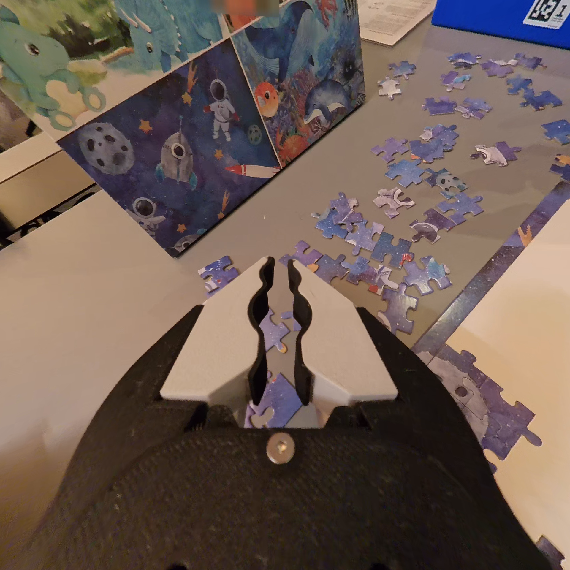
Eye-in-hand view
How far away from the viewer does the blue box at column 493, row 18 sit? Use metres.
0.318
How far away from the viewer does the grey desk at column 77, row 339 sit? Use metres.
0.209
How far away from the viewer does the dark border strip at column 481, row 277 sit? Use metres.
0.196
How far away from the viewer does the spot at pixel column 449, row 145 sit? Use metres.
0.258
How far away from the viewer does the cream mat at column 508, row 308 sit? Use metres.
0.184
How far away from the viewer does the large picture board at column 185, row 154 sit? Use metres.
0.199
